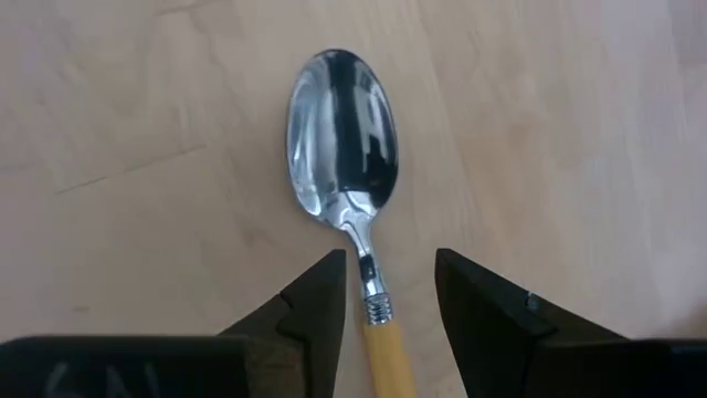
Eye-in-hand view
closest between the orange handle @ 388,359 and the spot at 463,294: the spot at 463,294
further back: the spot at 87,127 or the spot at 609,133: the spot at 609,133
measured depth of the spot at 345,104: 11.9 centimetres
deeper object, the spot at 591,210 vs the spot at 302,96: the spot at 591,210
3D distance between the orange handle @ 388,359 and the spot at 236,304: 6.0 centimetres
